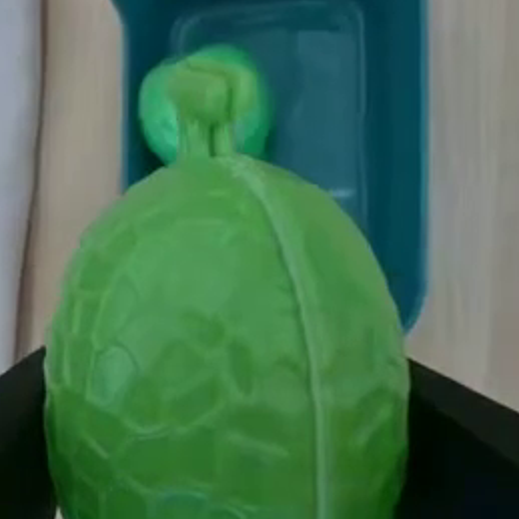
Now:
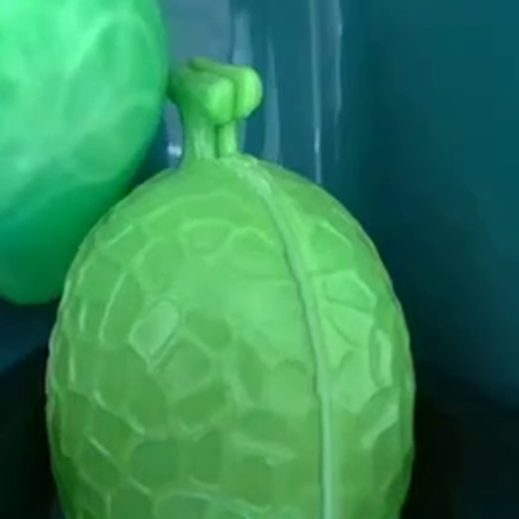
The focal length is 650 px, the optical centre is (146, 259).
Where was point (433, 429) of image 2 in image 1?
on the gripper
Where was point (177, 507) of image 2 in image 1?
moved
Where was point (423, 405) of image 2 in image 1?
on the gripper
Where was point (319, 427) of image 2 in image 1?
moved
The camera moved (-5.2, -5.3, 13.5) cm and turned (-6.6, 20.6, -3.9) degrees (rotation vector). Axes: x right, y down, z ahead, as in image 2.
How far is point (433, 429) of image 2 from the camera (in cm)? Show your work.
In image 1: it moves with the camera, so can't triangulate
Estimated depth ≈ 8.0 cm
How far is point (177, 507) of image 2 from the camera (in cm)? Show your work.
In image 1: it moved, so can't triangulate
Estimated depth ≈ 6.9 cm
